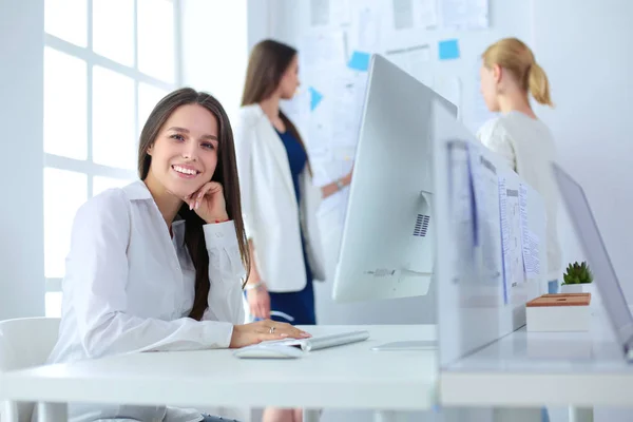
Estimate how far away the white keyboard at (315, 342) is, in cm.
135.4
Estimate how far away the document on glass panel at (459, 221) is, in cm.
92.4
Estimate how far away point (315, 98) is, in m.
3.94
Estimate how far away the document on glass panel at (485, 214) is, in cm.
113.1
